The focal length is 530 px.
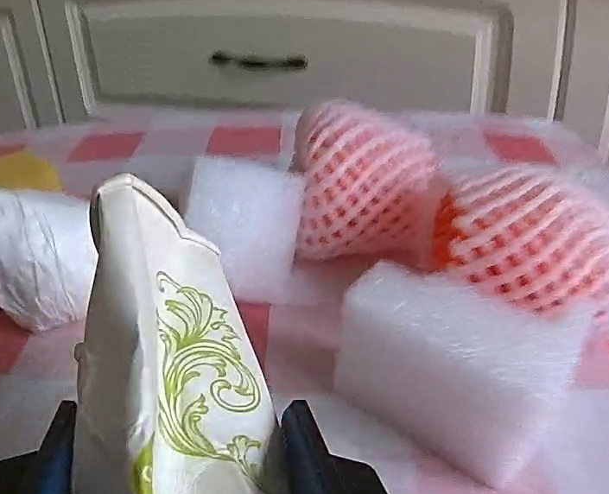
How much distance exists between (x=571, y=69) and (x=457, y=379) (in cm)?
50.2

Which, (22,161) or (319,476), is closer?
(319,476)

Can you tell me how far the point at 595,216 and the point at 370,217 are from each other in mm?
108

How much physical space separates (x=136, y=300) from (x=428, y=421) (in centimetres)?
12.4

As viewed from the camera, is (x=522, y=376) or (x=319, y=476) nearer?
(x=319, y=476)

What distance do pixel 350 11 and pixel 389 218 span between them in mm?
413

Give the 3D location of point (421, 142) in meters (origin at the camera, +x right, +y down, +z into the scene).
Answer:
(0.064, -0.055, 0.278)

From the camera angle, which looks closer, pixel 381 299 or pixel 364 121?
pixel 381 299

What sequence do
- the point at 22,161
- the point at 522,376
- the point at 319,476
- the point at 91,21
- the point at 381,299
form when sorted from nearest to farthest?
the point at 319,476, the point at 522,376, the point at 381,299, the point at 22,161, the point at 91,21

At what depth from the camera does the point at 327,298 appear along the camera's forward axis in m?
0.26

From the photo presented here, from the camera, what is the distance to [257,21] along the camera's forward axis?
0.62 meters

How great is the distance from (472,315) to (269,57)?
551 millimetres

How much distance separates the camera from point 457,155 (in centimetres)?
40.2

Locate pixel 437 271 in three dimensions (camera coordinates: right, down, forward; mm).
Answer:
(54, 9, 210)

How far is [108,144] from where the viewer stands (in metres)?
0.42

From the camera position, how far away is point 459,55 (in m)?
0.57

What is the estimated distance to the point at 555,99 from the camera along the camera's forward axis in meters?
0.55

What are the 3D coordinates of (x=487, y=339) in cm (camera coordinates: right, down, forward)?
(6.1, 2.9, 16.5)

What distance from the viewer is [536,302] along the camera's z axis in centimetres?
19.9

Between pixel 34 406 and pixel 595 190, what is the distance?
399 mm

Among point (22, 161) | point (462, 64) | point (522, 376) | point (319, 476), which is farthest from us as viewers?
point (462, 64)

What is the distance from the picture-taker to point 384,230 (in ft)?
0.86

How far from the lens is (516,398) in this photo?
0.15 metres
